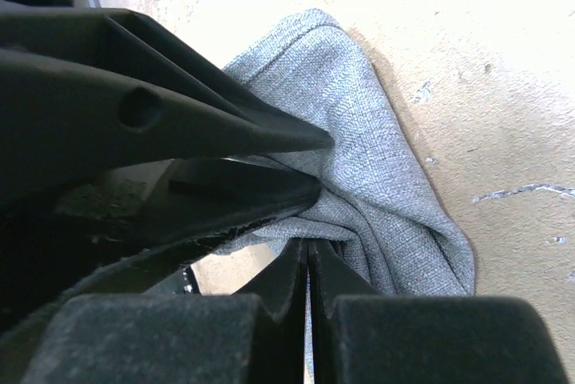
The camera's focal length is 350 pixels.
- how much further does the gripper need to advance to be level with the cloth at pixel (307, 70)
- I'd say 3.0cm.
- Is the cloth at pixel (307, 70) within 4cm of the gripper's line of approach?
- no
